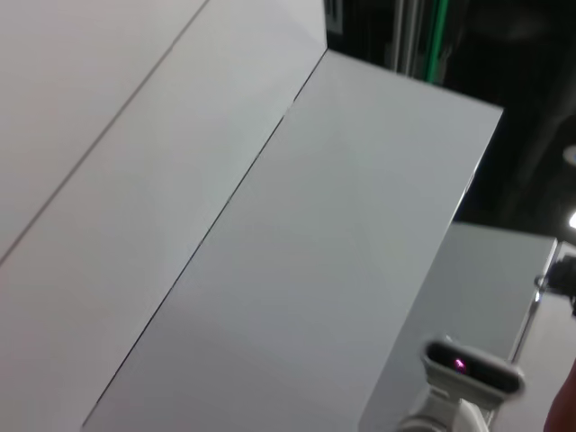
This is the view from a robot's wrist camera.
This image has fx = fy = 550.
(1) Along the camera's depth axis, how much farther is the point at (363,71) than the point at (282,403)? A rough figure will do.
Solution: Approx. 29 cm
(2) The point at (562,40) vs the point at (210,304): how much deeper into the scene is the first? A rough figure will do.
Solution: Approx. 180 cm
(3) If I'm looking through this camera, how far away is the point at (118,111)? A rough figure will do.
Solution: Approx. 68 cm
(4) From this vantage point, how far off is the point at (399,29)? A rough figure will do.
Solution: Approx. 273 cm
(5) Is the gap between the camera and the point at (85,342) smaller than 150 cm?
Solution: Yes
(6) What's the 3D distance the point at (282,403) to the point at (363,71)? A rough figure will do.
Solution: Approx. 70 cm
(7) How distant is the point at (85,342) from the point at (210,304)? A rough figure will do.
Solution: Approx. 22 cm
